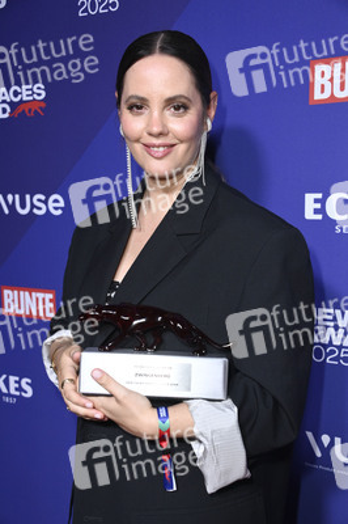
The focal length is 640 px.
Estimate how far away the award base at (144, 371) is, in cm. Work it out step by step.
Opposite edges: (79, 371), (227, 378)
Real span: about 21.1 cm
Span in pixels = sqrt((227 - 79)^2 + (378 - 371)^2) = 148 px
Distance = focal length * real span / span in pixels = 640 * 21.1 / 148 = 91.2 cm
